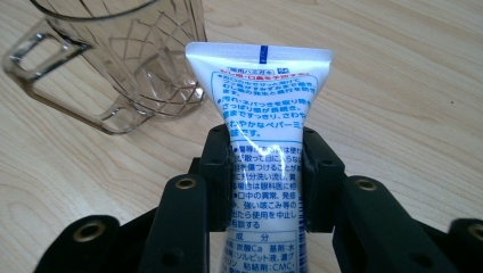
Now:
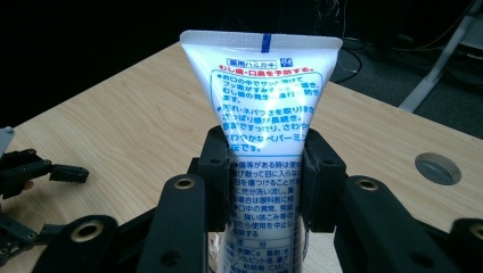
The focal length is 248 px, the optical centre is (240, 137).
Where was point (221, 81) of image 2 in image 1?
moved
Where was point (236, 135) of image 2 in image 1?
moved
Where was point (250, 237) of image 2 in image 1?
moved
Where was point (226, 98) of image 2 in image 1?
moved
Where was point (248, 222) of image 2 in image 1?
moved
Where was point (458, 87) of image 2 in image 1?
out of view
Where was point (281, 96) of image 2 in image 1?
moved
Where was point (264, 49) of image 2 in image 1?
moved
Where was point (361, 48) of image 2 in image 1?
out of view
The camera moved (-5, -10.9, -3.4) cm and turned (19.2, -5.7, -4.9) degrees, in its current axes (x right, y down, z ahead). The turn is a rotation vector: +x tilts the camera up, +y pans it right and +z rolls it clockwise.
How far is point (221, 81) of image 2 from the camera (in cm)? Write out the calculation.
Match in image 1: it moved, so can't triangulate
Estimated depth ~ 9.3 cm
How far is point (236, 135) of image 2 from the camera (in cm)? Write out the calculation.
Match in image 1: it moved, so can't triangulate
Estimated depth ~ 9.1 cm
